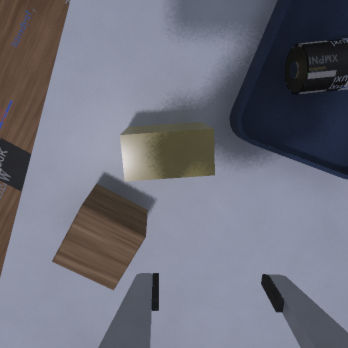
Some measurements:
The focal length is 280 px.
**Of the spot at (45,303) and the tray at (333,11), which lies nearer to the camera?**
The tray at (333,11).

**Does the spot at (28,158) lie farther from the camera than the block at (168,151)? Reply YES or NO.**
YES.

**is the battery at (345,63) closer than 10 inches to the camera
Reply YES or NO.**
YES.

